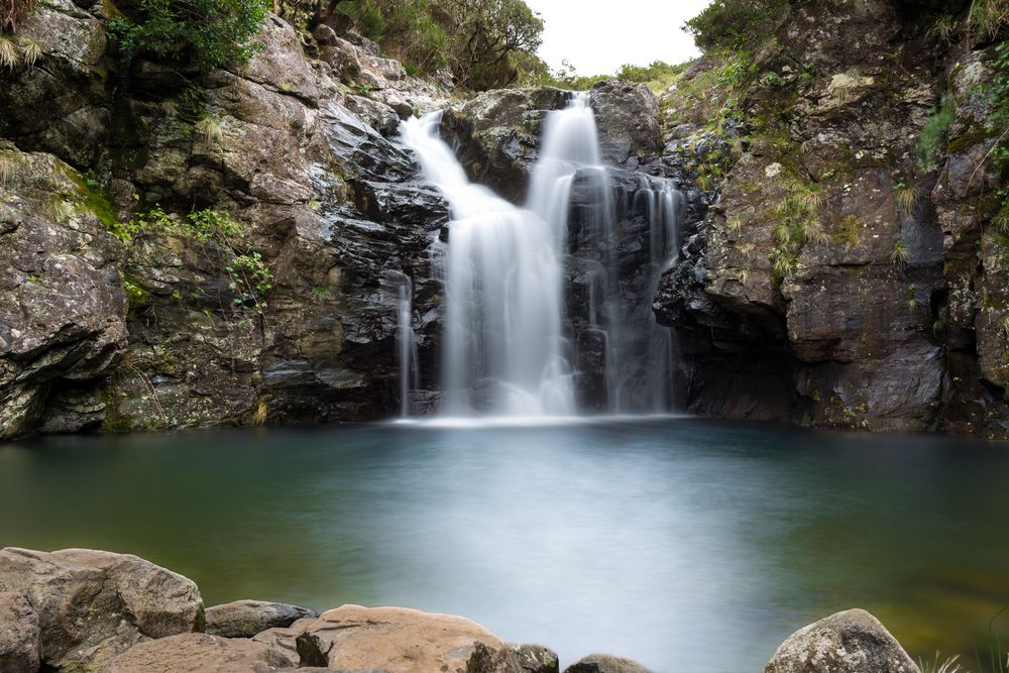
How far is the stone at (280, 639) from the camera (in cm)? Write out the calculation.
Endpoints: (252, 639), (315, 618)
Actual size ≈ 30.9 cm
Size in the image = √((315 - 252)² + (639 - 618)²) = 66 px
Focal length ≈ 640 px
Depth = focal length · actual size / size in the image = 640 · 30.9 / 66 = 299.6 cm
